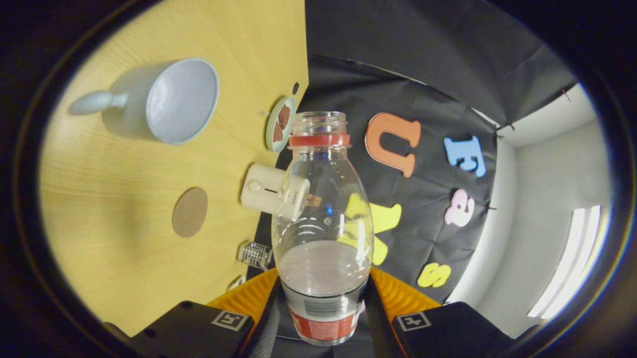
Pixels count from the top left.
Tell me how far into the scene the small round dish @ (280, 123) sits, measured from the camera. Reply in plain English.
The range from the camera to the small round dish @ (280, 123) is 59.1 centimetres.
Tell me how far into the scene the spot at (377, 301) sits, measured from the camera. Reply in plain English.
The range from the camera to the spot at (377, 301) is 8.4 centimetres.
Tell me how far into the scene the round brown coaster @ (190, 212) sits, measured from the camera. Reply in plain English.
The range from the camera to the round brown coaster @ (190, 212) is 28.6 centimetres.
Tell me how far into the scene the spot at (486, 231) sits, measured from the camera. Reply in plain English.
The range from the camera to the spot at (486, 231) is 104.8 centimetres.
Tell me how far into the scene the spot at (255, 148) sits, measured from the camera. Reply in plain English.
The range from the camera to the spot at (255, 148) is 50.7 centimetres.
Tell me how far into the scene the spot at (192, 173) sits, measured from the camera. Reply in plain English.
The range from the camera to the spot at (192, 173) is 27.9 centimetres.
